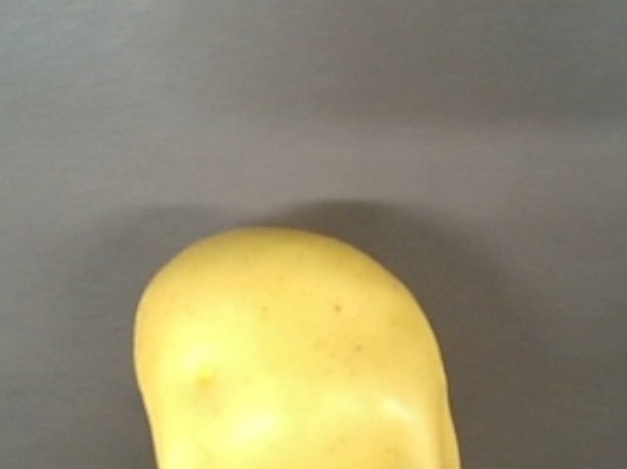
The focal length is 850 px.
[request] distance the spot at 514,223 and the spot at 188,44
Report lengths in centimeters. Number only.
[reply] 7.4
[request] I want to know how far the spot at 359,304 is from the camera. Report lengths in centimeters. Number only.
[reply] 14.2
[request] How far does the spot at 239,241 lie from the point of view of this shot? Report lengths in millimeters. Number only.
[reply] 149
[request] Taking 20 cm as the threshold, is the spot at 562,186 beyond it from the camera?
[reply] No.
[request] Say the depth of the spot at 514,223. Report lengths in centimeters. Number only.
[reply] 17.3
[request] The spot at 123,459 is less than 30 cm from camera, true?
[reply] Yes.
